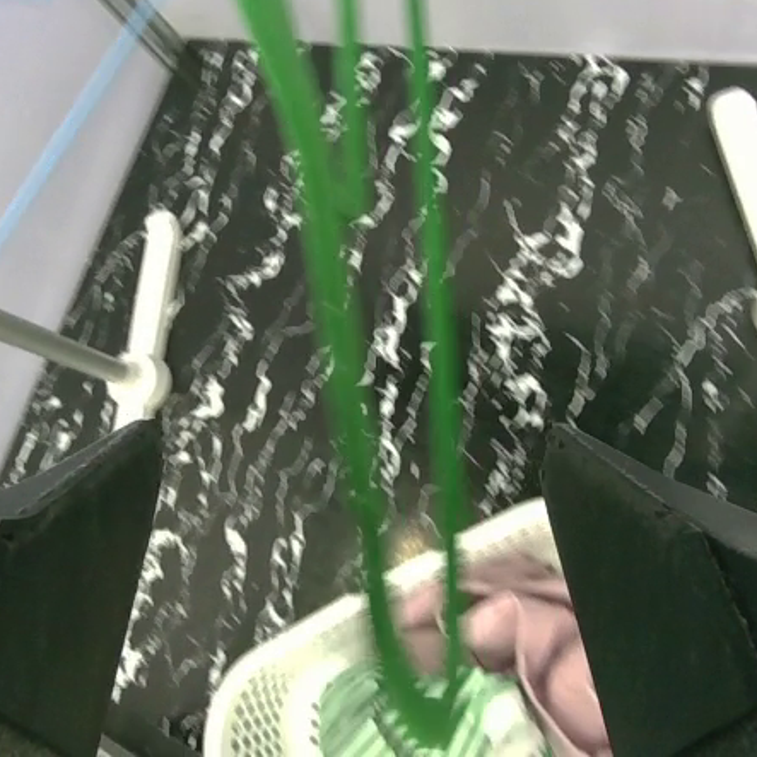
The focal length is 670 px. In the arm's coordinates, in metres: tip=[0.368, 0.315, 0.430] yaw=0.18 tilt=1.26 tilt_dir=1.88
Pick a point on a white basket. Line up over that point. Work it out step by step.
White basket: pixel (265, 706)
Going straight down, the gripper lands at: (559, 555)
Error right in the picture: about -0.224 m
Error up in the picture: about -0.108 m
Picture right, in the arm's axes = (cos(yaw), sin(yaw)) = (cos(0.18), sin(0.18)) = (0.984, 0.179)
Picture up, in the arm's axes = (-sin(yaw), cos(yaw)) = (-0.179, 0.984)
Move = error right * picture right + error up * picture up = -0.224 * (0.984, 0.179) + (-0.108) * (-0.179, 0.984) = (-0.201, -0.146) m
Target = tip + move = (0.368, 0.315) + (-0.201, -0.146) = (0.167, 0.169) m
Distance to move = sqrt((-0.201)^2 + (-0.146)^2) = 0.248 m
Already lined up (within 0.02 m)? 0.248 >= 0.02, so no
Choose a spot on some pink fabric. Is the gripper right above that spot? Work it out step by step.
Pink fabric: pixel (520, 624)
Going straight down, the gripper lands at: (559, 555)
Error right in the picture: about -0.020 m
Error up in the picture: about -0.047 m
Picture right, in the arm's axes = (cos(yaw), sin(yaw)) = (cos(0.18), sin(0.18)) = (0.984, 0.179)
Picture up, in the arm's axes = (-sin(yaw), cos(yaw)) = (-0.179, 0.984)
Move = error right * picture right + error up * picture up = -0.020 * (0.984, 0.179) + (-0.047) * (-0.179, 0.984) = (-0.011, -0.050) m
Target = tip + move = (0.368, 0.315) + (-0.011, -0.050) = (0.357, 0.265) m
Distance to move = sqrt((-0.011)^2 + (-0.050)^2) = 0.051 m
Lined up (within 0.02 m)? 0.051 >= 0.02, so no
